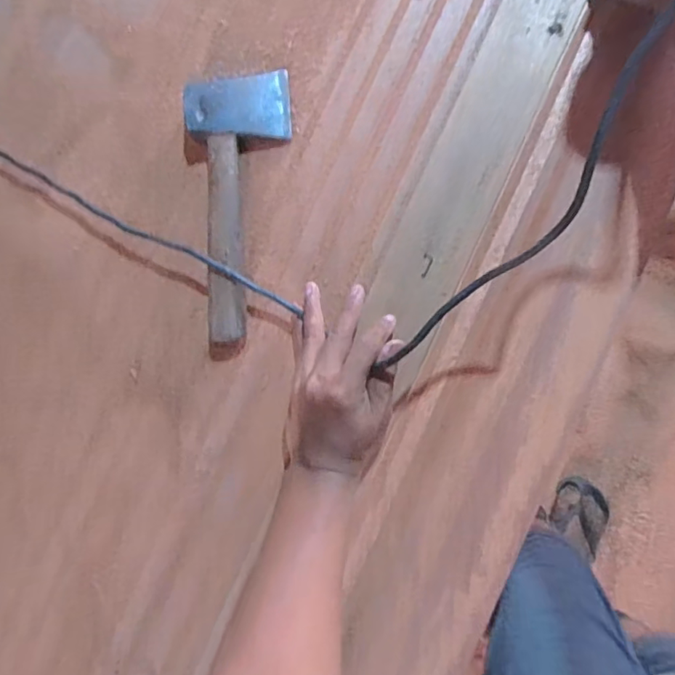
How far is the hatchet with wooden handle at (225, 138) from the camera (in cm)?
53.7
